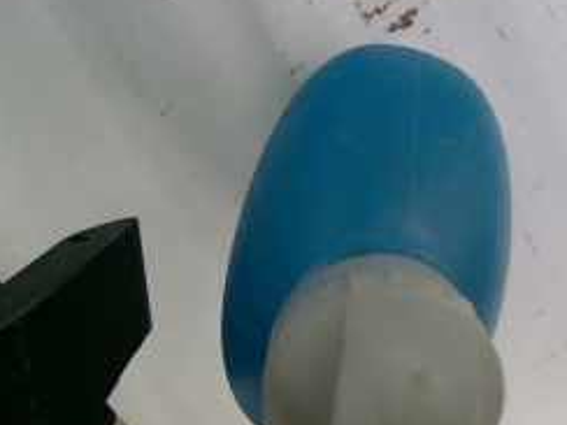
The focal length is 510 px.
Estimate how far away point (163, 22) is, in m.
0.231
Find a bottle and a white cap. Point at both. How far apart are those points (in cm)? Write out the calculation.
Bottle: pixel (368, 265), depth ≈ 7.2 cm
White cap: pixel (382, 389), depth ≈ 6.1 cm
Gap across the image ≈ 1.4 cm
Depth gap = 7.2 − 6.1 = 1.1 cm
Distance = √(gap across the image² + depth gap²) = √(1.4² + 1.1²) = 1.8 cm
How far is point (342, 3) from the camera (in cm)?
23.2
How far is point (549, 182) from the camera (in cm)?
25.6
